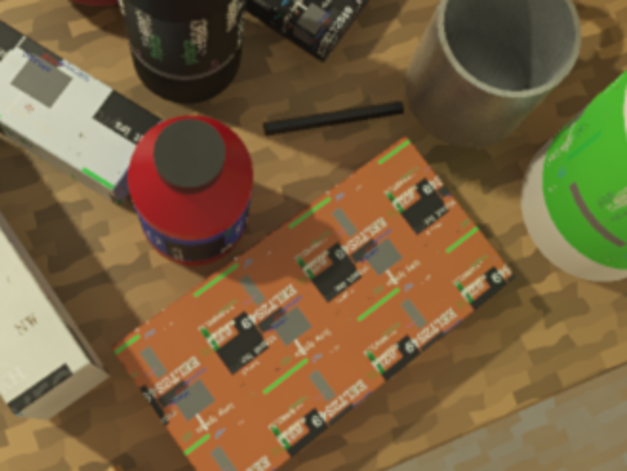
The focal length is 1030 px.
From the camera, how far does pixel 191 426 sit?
49.8 centimetres

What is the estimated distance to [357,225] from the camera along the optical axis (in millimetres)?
523

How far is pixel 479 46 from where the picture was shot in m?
0.584

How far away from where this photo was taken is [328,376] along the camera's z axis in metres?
0.507

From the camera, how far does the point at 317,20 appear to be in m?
0.554

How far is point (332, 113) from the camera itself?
565 millimetres
